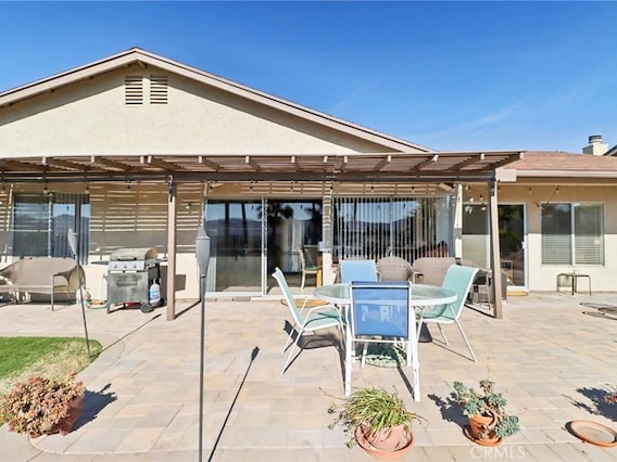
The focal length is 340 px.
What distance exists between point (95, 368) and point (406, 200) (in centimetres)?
719

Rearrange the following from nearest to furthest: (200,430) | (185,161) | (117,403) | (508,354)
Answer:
1. (200,430)
2. (117,403)
3. (508,354)
4. (185,161)

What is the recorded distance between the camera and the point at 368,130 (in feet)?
26.8

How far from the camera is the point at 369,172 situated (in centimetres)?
722

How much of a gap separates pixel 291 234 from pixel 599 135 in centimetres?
1383

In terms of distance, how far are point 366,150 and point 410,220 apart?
2.08 meters

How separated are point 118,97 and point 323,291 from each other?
307 inches

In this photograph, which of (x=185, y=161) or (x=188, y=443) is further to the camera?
(x=185, y=161)

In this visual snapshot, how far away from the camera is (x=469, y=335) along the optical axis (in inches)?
216

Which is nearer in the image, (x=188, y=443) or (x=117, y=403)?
(x=188, y=443)

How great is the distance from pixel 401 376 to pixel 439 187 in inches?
230

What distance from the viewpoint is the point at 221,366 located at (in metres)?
4.30

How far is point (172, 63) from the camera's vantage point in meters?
8.32

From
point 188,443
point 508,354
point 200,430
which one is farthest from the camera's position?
point 508,354

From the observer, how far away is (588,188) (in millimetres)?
9478

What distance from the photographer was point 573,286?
9.17m

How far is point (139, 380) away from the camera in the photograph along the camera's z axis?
154 inches

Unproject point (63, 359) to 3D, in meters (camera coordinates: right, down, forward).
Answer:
(-3.27, 1.72, 4.60)

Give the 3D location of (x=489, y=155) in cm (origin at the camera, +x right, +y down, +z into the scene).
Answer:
(307, -129, 577)

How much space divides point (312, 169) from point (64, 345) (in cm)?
512

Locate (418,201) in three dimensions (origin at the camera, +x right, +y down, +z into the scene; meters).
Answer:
(2.80, -0.76, 8.63)

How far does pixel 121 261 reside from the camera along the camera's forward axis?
7298 mm

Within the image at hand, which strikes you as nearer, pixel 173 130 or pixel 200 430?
pixel 200 430
